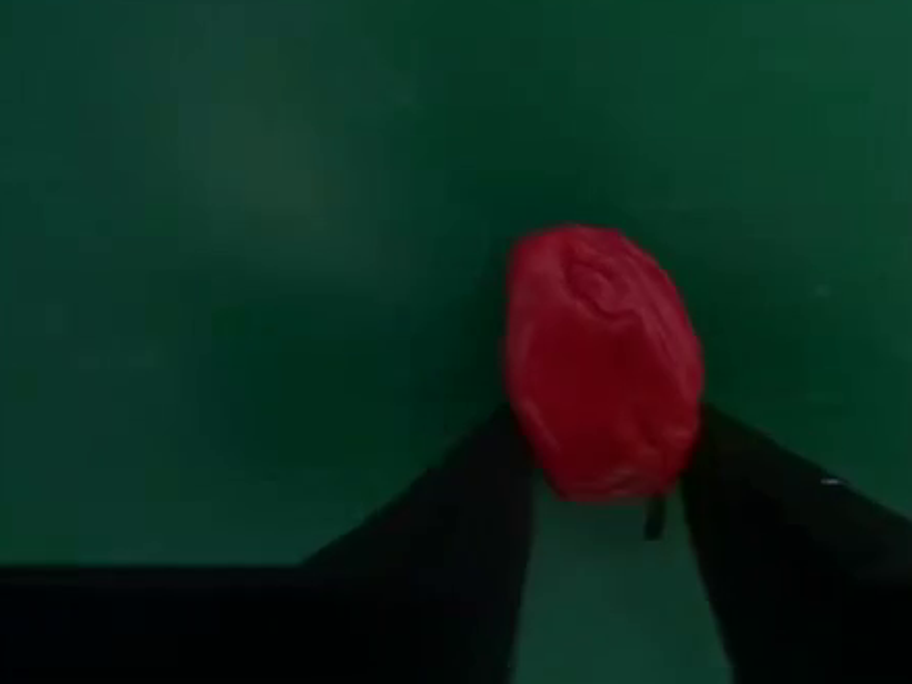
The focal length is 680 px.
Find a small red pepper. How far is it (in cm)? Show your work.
Position in the image: (602, 359)
Endpoints: (605, 231), (605, 498)
Size in the image = 498 - 231 = 267 px
Real size ≈ 3.8 cm
Depth = focal length · real size / size in the image = 680 · 3.8 / 267 = 9.7 cm
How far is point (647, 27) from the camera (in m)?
0.101
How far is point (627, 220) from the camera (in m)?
0.106
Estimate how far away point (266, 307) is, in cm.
10.6
